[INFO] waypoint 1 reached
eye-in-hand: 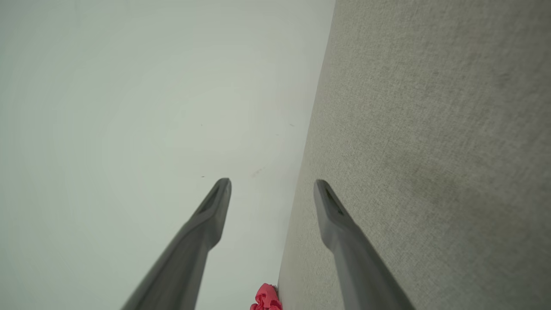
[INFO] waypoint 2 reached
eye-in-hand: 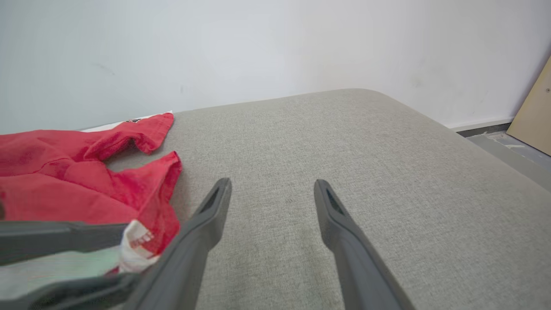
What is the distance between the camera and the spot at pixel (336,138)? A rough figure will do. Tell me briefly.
Maybe 28 cm.
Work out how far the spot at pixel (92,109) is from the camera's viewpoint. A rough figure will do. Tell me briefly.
Somewhere near 54 cm.
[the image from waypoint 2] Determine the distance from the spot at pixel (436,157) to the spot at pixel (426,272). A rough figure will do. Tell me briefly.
Estimated: 15 cm.
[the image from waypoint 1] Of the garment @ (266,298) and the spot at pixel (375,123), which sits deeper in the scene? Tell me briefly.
The farther one is the garment @ (266,298).
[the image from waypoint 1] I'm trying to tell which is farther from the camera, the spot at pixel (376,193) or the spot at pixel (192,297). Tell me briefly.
The spot at pixel (376,193) is the farther one.
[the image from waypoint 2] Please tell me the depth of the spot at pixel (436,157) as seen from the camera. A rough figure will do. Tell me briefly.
The depth is 24 cm.
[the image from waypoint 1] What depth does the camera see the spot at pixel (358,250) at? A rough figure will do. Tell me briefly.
7 cm.
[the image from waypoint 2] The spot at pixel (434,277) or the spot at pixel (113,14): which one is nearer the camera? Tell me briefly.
Looks like the spot at pixel (434,277).
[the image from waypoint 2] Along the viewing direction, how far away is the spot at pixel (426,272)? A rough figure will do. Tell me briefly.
15 cm.
